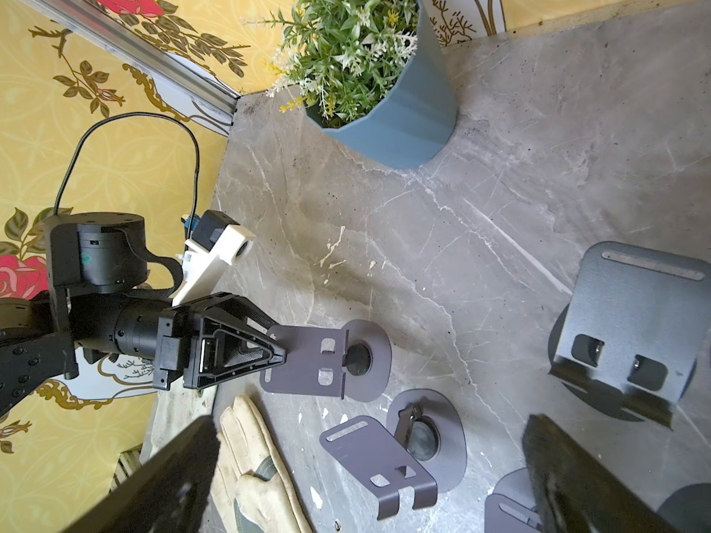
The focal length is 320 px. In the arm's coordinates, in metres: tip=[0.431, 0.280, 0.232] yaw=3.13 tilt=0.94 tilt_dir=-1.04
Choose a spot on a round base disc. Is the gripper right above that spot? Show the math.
Round base disc: pixel (447, 465)
Going straight down, the gripper lands at: (519, 388)
Gap right in the image ≈ -0.069 m
Gap up in the image ≈ -0.066 m
Image right, in the arm's axes = (cos(yaw), sin(yaw)) = (cos(3.13), sin(3.13)) = (-1.000, 0.012)
Image up, in the arm's axes = (-sin(yaw), cos(yaw)) = (-0.012, -1.000)
Move = gap right * image right + gap up * image up = -0.069 * (-1.000, 0.012) + (-0.066) * (-0.012, -1.000) = (0.070, 0.065) m
New position = tip + move = (0.431, 0.280) + (0.070, 0.065) = (0.501, 0.345) m
Distance to move = sqrt(0.070^2 + 0.065^2) = 0.096 m
Lined up (within 0.02 m)? 0.096 >= 0.02, so no
